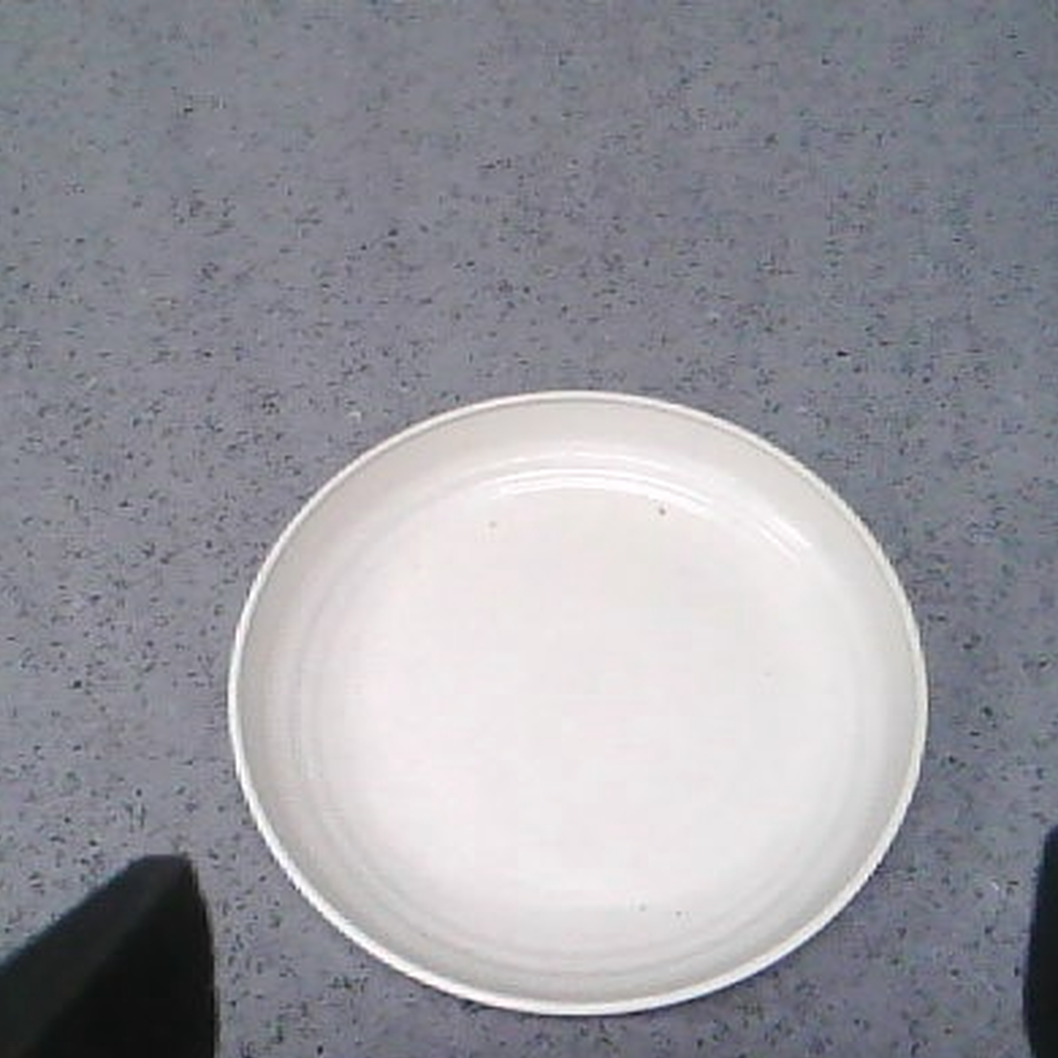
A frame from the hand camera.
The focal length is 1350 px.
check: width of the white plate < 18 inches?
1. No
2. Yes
2
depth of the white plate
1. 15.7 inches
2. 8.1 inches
1
